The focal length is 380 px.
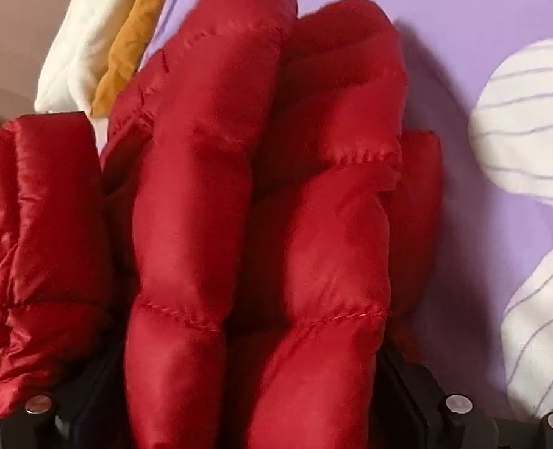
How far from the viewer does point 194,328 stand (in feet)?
0.25

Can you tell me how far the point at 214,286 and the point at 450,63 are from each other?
10.0cm

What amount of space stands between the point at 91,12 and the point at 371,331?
0.57 meters

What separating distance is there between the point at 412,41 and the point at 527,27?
0.05m

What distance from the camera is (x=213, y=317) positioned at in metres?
0.08

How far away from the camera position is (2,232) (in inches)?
3.59

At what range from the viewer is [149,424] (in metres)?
0.07

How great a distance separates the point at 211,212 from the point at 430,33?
103 millimetres

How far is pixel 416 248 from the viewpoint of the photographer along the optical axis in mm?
101

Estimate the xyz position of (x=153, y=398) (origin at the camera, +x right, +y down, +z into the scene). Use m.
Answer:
(-0.026, 0.038, 0.073)

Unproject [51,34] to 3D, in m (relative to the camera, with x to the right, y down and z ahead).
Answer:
(-0.721, -0.632, 0.964)

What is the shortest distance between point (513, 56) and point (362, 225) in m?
0.07

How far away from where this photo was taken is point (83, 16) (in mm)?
445

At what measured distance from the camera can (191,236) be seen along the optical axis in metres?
0.08

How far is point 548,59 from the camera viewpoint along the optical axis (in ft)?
0.25

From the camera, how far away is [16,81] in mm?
1067

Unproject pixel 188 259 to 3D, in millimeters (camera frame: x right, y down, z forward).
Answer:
(-18, 7, 77)
